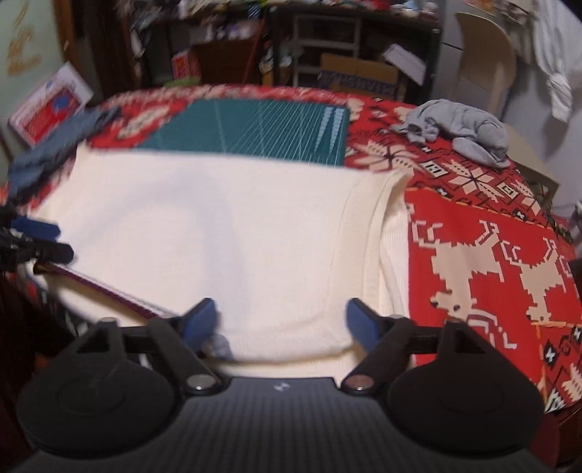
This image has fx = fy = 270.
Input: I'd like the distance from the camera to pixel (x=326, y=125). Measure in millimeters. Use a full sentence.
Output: From the lens, pixel (x=326, y=125) is about 378 mm away.
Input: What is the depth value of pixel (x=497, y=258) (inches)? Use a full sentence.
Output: Measured from the camera, pixel (x=497, y=258) is 8.0 in away.
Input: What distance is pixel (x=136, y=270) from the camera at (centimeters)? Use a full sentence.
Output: Pixel (x=136, y=270) has a depth from the camera of 19.4 cm.
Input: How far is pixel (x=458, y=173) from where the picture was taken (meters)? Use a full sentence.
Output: From where the picture was taken, pixel (x=458, y=173) is about 0.302 m away.
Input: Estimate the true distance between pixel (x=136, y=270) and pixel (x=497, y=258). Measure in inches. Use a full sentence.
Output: The distance from pixel (x=136, y=270) to pixel (x=497, y=258) is 13.0 in.
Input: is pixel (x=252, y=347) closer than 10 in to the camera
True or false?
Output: True
